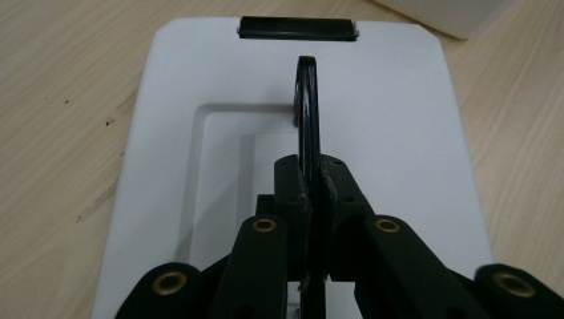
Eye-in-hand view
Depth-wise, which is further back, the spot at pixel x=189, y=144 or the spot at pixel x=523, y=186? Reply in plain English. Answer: Depth comparison of the spot at pixel x=189, y=144 and the spot at pixel x=523, y=186: the farther is the spot at pixel x=523, y=186.
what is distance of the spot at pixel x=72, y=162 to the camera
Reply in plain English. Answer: From the viewpoint of this photo, the spot at pixel x=72, y=162 is 0.181 metres away.
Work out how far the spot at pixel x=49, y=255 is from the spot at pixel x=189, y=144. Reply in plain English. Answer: A string stretched from the spot at pixel x=49, y=255 to the spot at pixel x=189, y=144 would measure 0.108 metres.
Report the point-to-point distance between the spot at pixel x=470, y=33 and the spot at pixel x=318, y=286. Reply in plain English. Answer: The distance of the spot at pixel x=470, y=33 from the spot at pixel x=318, y=286 is about 0.212 metres.
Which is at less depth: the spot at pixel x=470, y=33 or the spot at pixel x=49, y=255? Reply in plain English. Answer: The nearer to the camera, of the spot at pixel x=470, y=33 and the spot at pixel x=49, y=255, is the spot at pixel x=49, y=255.
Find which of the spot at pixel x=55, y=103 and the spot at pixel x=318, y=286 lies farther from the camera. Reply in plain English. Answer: Of the two, the spot at pixel x=55, y=103 and the spot at pixel x=318, y=286, the farther is the spot at pixel x=55, y=103.
